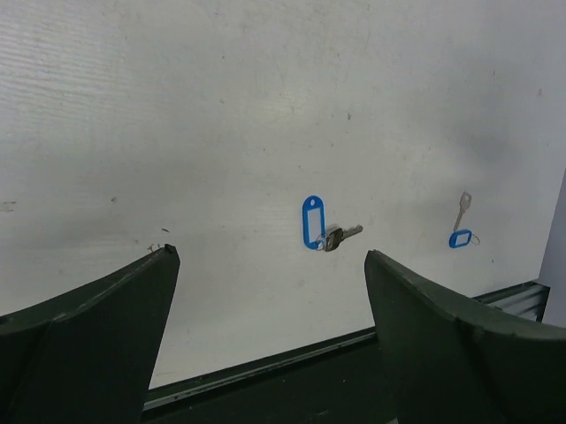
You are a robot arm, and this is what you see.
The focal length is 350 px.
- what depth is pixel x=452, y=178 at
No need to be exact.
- ~42 centimetres.
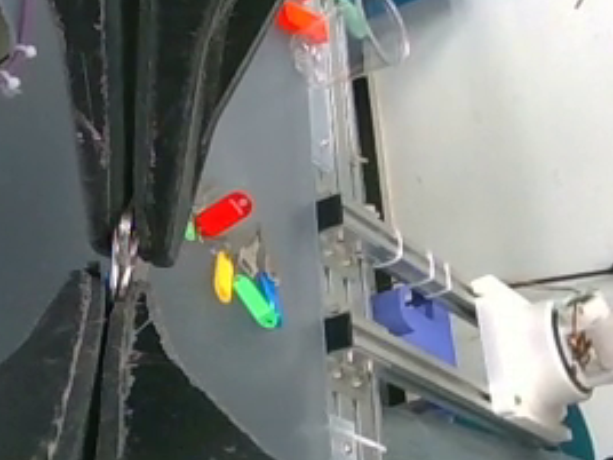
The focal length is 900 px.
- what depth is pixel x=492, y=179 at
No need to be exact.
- ~261 centimetres.
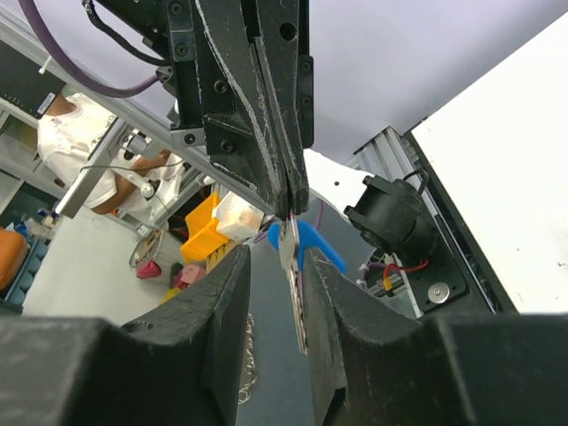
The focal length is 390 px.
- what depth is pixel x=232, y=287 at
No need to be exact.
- ~10 centimetres.
